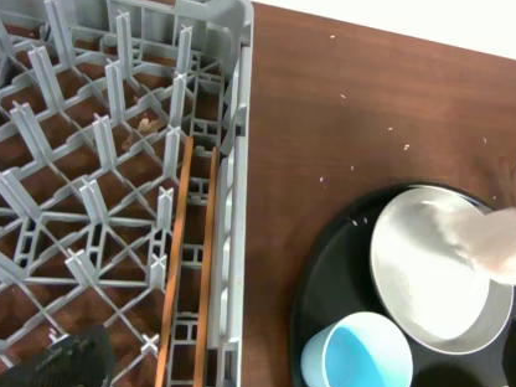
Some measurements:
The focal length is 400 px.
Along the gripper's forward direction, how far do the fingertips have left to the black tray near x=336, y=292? 10.2 in.
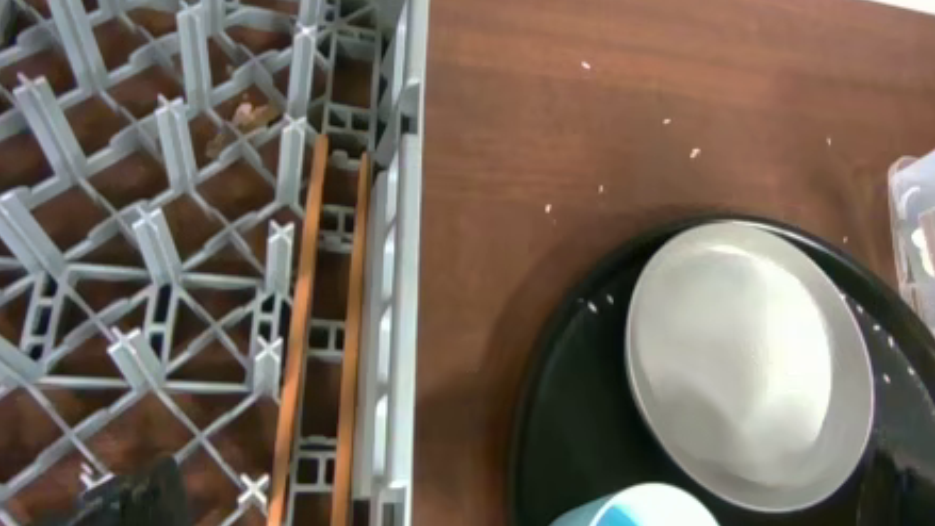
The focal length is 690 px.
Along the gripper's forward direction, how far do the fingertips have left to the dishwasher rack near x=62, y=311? 8.2 in.
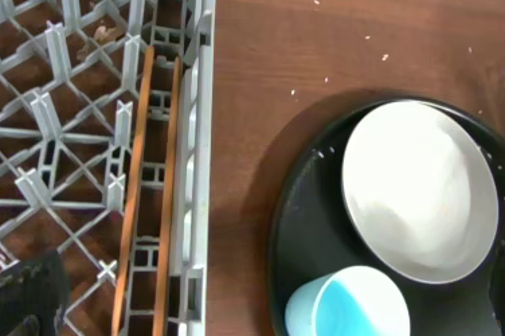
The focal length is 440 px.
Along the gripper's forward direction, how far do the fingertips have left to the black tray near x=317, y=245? 9.4 in.
